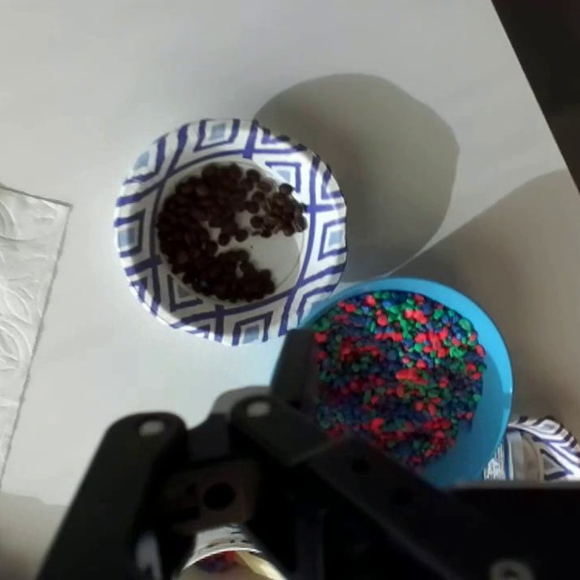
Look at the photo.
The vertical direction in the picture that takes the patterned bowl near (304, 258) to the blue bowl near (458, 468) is down.
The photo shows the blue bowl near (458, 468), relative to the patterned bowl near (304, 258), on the right.
